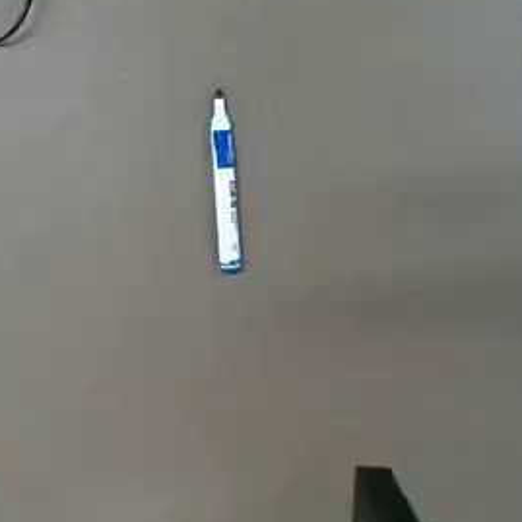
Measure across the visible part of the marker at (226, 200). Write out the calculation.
Actual size ≈ 13.6 cm
Edges: (219, 90), (231, 272)
Apparent size = √((231 − 219)² + (272 − 90)²) = 182 px
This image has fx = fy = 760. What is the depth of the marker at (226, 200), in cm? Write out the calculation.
Distance = focal length × actual size / apparent size = 760 × 13.6 / 182 = 56.8 cm
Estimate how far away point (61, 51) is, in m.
0.563
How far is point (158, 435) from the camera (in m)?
0.596
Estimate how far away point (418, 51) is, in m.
0.550
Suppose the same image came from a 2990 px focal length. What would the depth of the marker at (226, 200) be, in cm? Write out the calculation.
Distance = focal length × actual size / apparent size = 2990 × 13.6 / 182 = 223.4 cm
